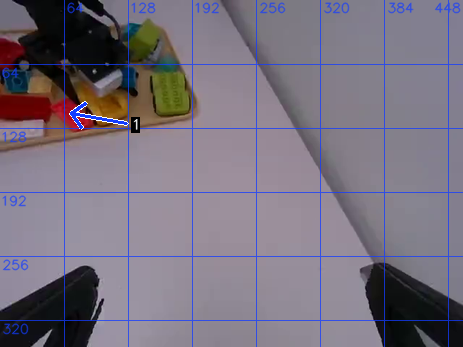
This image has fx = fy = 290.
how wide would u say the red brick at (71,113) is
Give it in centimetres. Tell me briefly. The width of the red brick at (71,113) is 3.2 cm.
